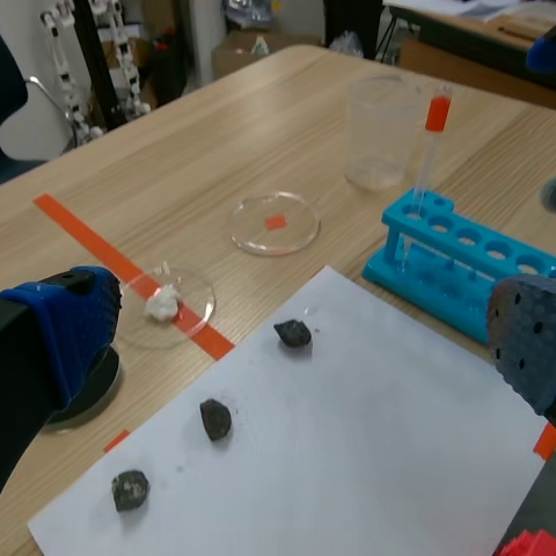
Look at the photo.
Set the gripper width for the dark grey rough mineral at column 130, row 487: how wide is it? Something like 0.02 m.
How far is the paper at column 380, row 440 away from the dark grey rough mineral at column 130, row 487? Roughly 0.16 m in a straight line.
